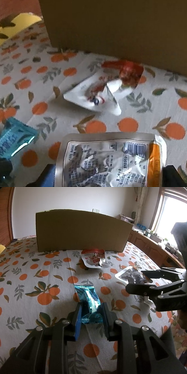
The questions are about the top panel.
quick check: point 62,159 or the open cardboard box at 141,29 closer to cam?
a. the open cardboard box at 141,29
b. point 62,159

b.

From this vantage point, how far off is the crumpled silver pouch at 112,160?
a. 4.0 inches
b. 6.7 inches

a.

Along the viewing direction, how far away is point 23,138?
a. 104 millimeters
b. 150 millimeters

b.

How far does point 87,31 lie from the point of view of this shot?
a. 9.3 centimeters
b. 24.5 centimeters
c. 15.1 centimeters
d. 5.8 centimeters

b.

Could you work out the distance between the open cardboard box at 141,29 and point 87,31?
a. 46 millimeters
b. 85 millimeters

b.

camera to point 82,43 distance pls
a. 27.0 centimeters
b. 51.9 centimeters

a.

